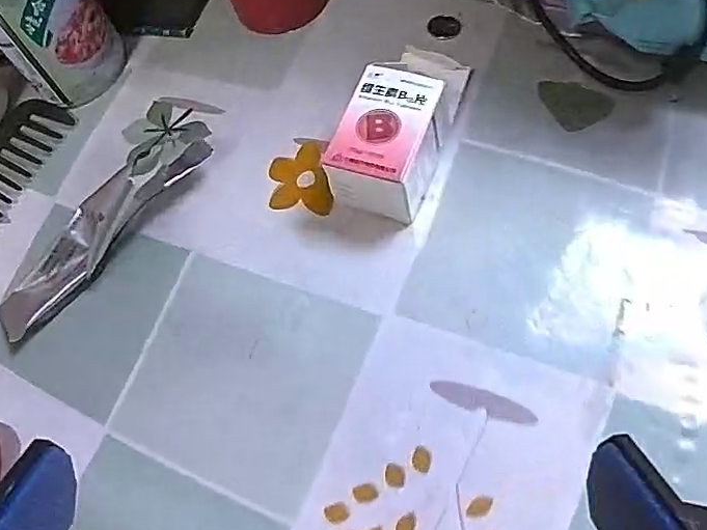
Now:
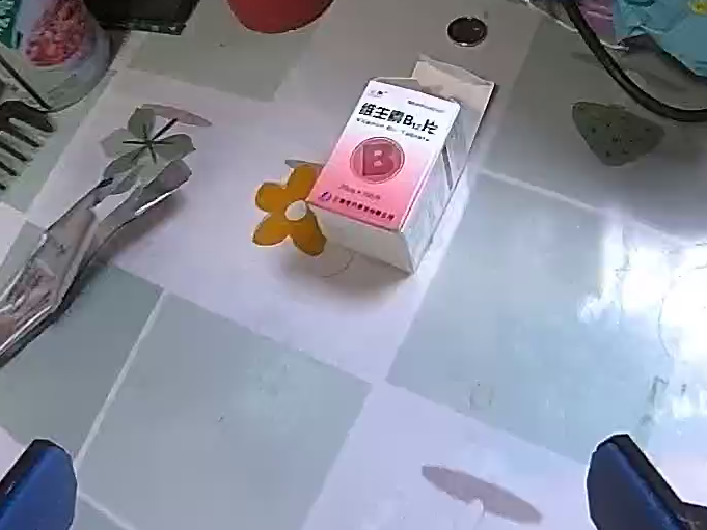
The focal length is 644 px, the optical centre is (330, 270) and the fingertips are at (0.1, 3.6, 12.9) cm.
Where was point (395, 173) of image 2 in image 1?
[395, 136]
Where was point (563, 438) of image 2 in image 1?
[548, 350]
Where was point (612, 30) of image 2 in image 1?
[566, 19]
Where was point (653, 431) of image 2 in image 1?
[625, 342]
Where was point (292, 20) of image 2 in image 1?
[291, 22]
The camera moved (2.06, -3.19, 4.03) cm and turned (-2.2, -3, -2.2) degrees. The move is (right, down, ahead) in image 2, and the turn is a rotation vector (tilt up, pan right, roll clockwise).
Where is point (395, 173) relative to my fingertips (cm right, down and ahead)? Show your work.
Match in image 1: (395, 136)
Lens distortion: small
With the camera's turn undone = (395, 136) rotated by (2.2, 3, 2.2) degrees = (436, 112)
Disparity in y = 112 - 173 = -61 px
Pixels from centre = 112 - 270 = -158 px
Depth = (focal length * move down - pixels from centre * move ahead) / disparity = (644 * (-3.19) - (-158) * 4.03) / (-61) = (-2054.36 - (-636.74)) / (-61) = -1417.62 / (-61) = 23.2 cm
Right of the camera = (x - centre x) * depth / focal length = (395 - 330) * 23.2 / 644 = 2.3 cm
Down from the camera = (y - centre y) * depth / focal length = (173 - 270) * 23.2 / 644 = -3.5 cm
From the fingertips = (right, down, depth) - fingertips = (2.3, -3.5, 23.2) - (0.1, 3.6, 12.9) = (2.2, -7.1, 10.3) cm
Would the fingertips close on that exact spot? no
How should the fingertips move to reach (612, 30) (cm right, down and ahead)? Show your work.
Match in image 1: (566, 19)
Lens distortion: too large to triangulate
Depth by eye ≈ 26.1 cm
Right of the camera ≈ 12.9 cm
Down from the camera ≈ -11.0 cm
From the fingertips = (right, down, depth) - fingertips = (12.9, -11.0, 26.1) - (0.1, 3.6, 12.9) = (12.8, -14.6, 13.2) cm
Would the fingertips close on that exact spot? no
